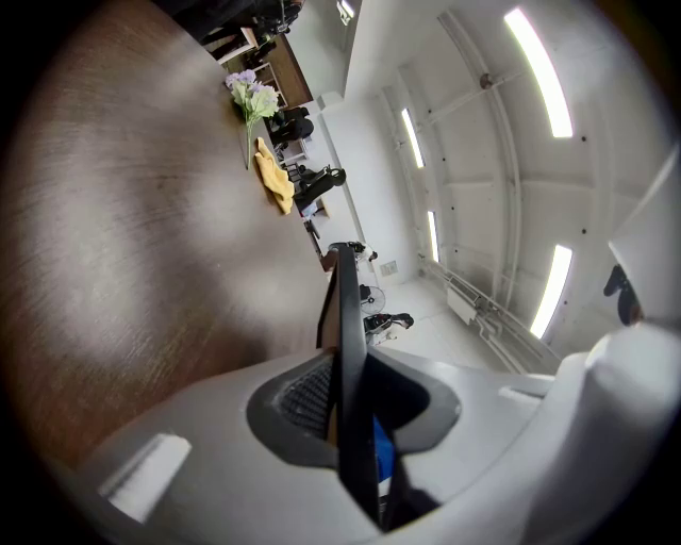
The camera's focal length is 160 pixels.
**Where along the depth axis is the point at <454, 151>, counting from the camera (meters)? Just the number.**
2.25

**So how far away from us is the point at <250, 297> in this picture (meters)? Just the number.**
0.20

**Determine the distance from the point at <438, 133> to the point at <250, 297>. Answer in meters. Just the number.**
4.08

